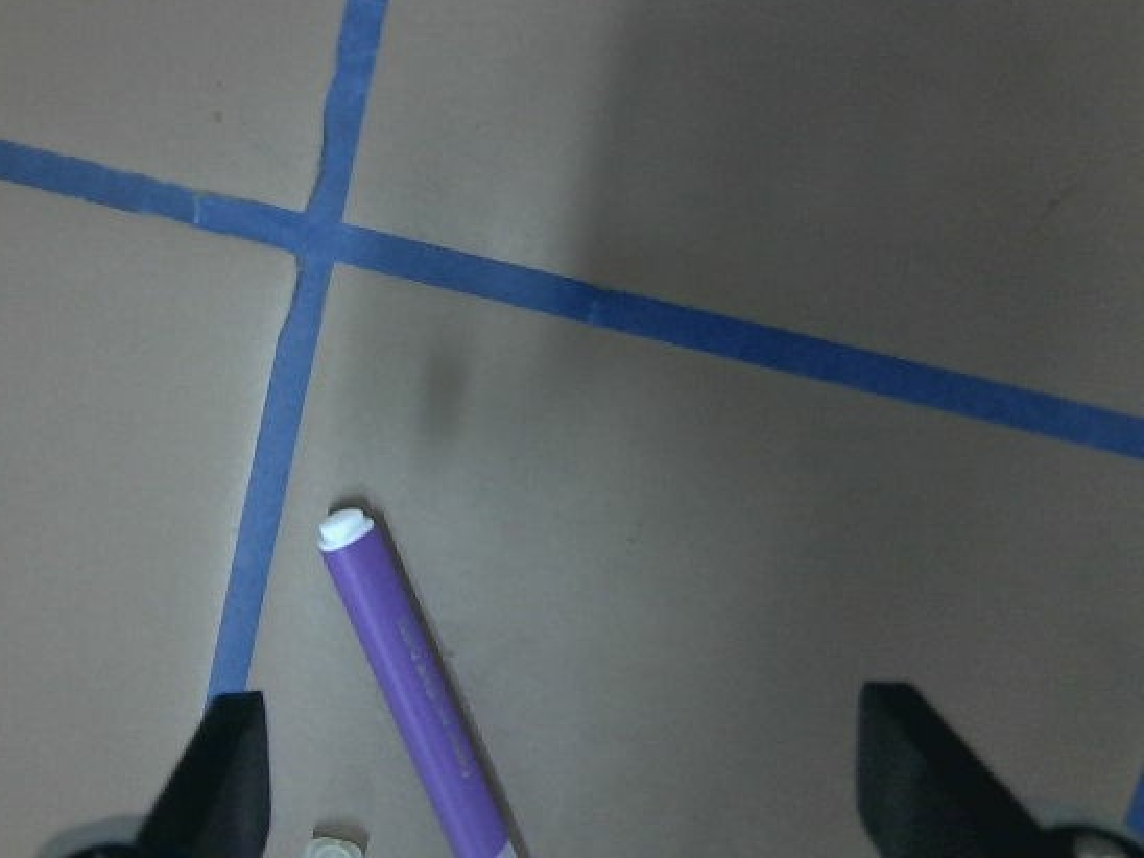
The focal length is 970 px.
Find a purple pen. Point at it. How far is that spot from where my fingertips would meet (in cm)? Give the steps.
Where the fingertips would meet: pixel (556, 707), depth: about 16.0 cm
Purple pen: pixel (358, 556), depth: about 24.5 cm
Ahead = object depth - fingertip depth = 24.5 - 16.0 = 8.5 cm
Right of the fingertips: about -4.4 cm
Down from the fingertips: about -0.8 cm
Straight-line distance = sqrt(ahead^2 + right^2 + down^2) = sqrt(8.5^2 + (-4.4)^2 + (-0.8)^2) = 9.6 cm
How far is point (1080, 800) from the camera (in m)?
0.252
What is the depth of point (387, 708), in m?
0.261
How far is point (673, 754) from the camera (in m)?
0.258
